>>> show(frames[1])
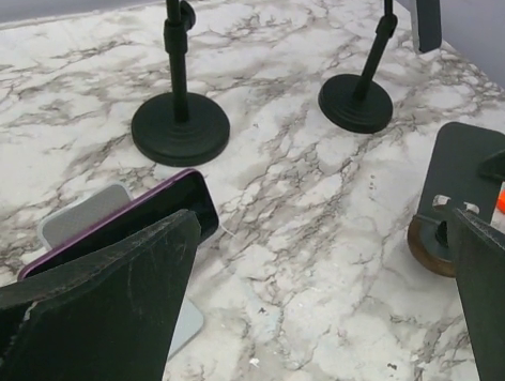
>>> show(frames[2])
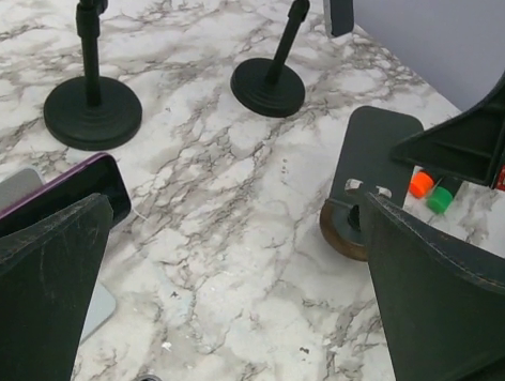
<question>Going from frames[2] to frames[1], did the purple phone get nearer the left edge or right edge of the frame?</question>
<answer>right edge</answer>
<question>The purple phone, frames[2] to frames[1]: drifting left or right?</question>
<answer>right</answer>
